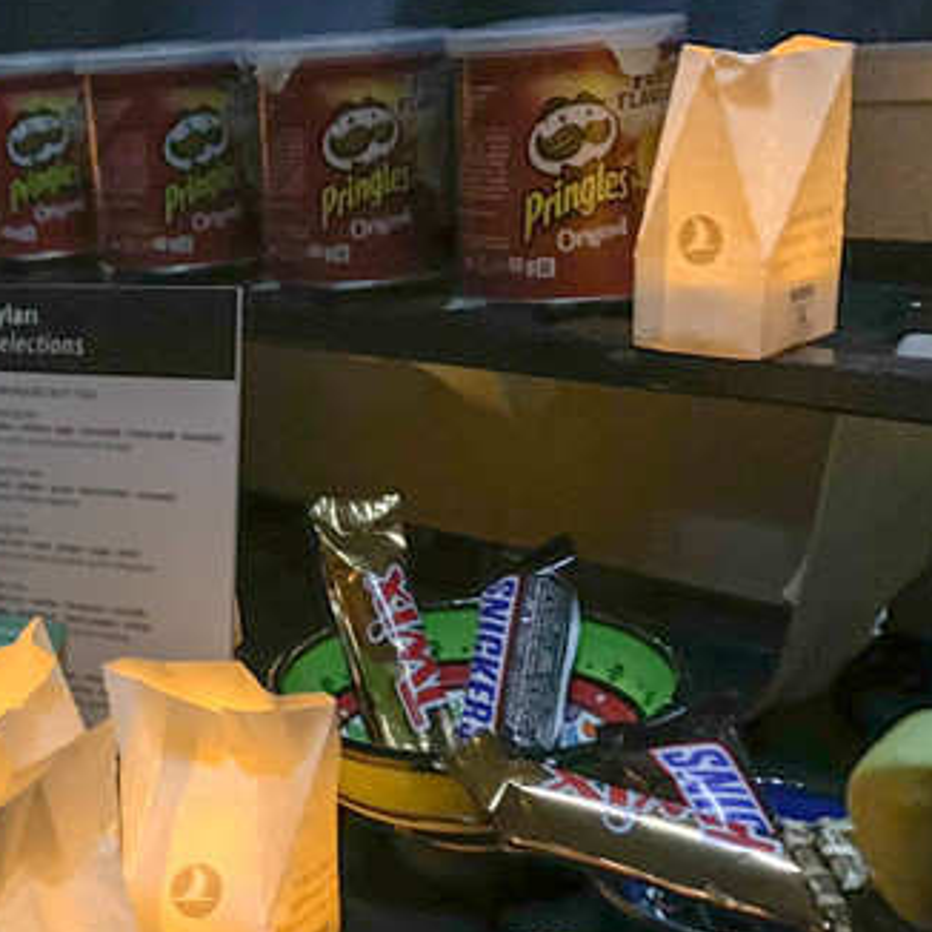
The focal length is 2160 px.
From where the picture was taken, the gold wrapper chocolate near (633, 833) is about fifty-two centimetres away.
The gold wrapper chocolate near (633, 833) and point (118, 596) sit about eighteen centimetres from each other.
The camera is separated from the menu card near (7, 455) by sixty-four centimetres.
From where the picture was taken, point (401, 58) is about sixty-one centimetres away.
